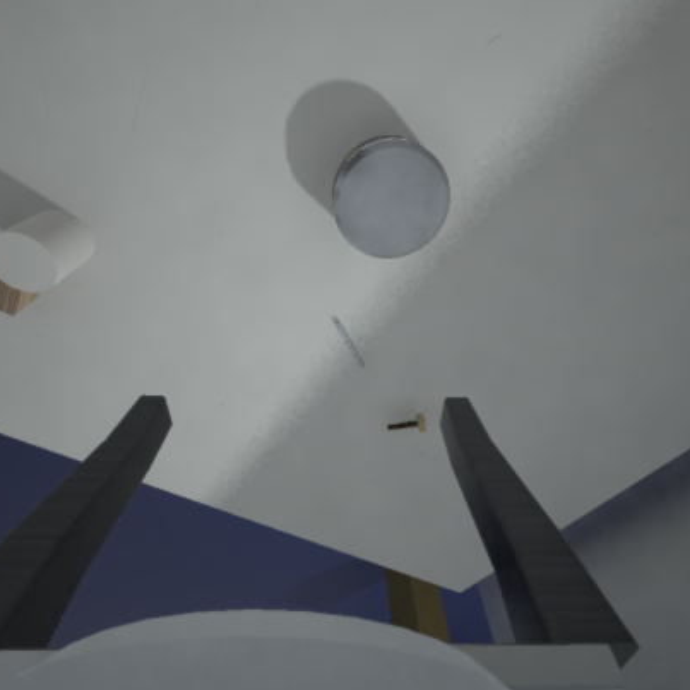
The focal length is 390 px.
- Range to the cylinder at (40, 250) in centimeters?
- Approximately 26.7 centimetres.
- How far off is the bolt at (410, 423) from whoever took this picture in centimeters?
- 43.6 centimetres.
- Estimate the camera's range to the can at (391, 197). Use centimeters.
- Roughly 26.8 centimetres from the viewpoint.
